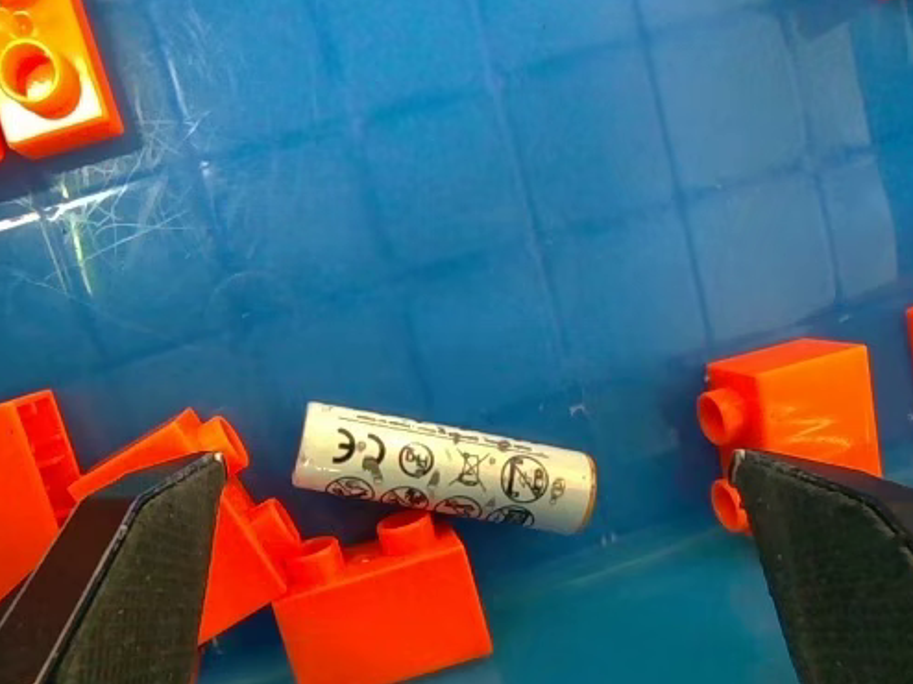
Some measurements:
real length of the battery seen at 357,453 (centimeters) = 6
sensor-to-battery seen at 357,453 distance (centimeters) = 13
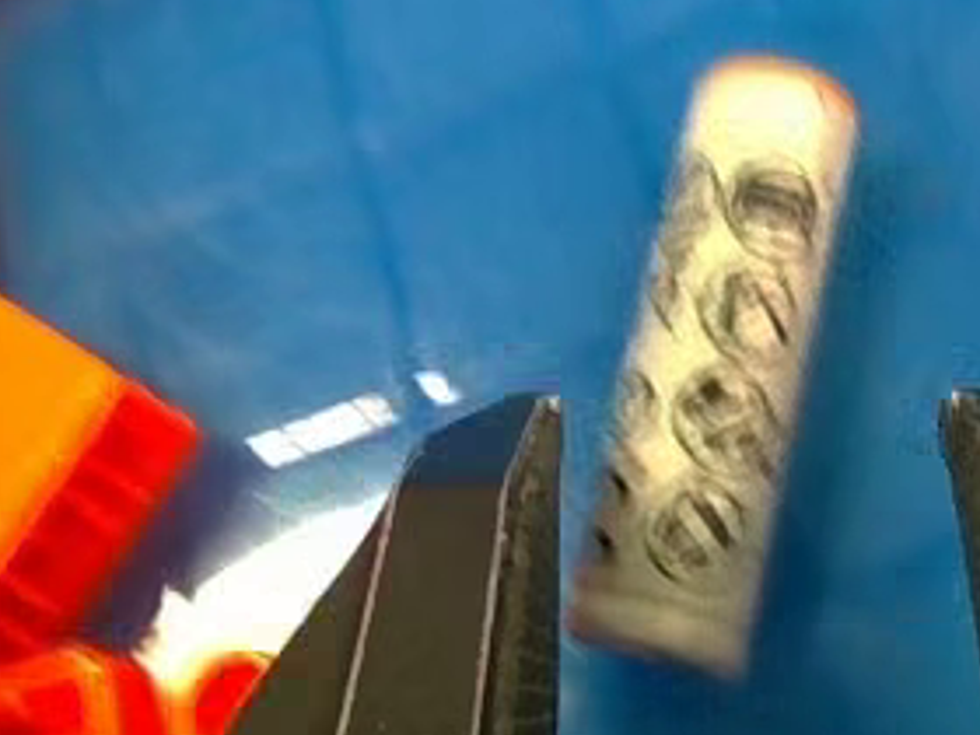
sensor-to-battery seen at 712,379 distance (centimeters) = 11
